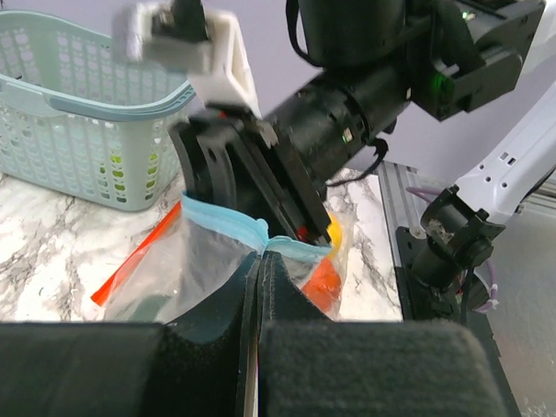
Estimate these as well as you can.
measured depth of the surface at (58, 395) ... 2.9cm.
the surface at (482, 282) z-depth ... 55.0cm.
the surface at (536, 38) distance from lens ... 23.1cm.
the surface at (531, 273) distance from viewpoint ... 59.7cm.
range offset the surface at (17, 289) behind the surface at (320, 173) ... 17.4cm.
